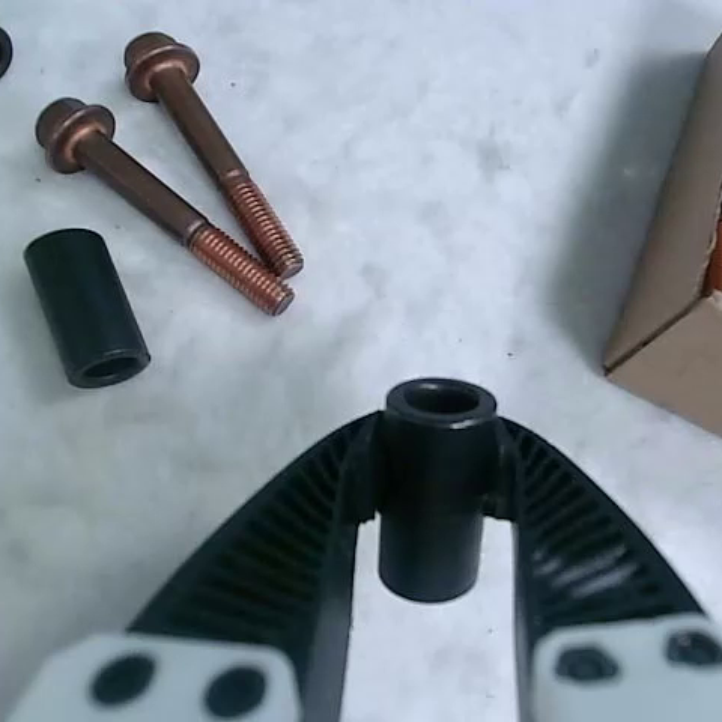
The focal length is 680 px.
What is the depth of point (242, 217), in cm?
17.2
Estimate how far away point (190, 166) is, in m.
0.19
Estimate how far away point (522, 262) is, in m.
0.19
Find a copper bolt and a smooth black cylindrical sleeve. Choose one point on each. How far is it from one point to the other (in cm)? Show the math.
Copper bolt: at (75, 131), depth ≈ 16.5 cm
Smooth black cylindrical sleeve: at (95, 331), depth ≈ 14.7 cm
Offset in the image plane ≈ 5.1 cm
Depth offset = 16.5 - 14.7 = 1.8 cm
Distance = √(offset in the image plane² + depth offset²) = √(5.1² + 1.8²) = 5.4 cm
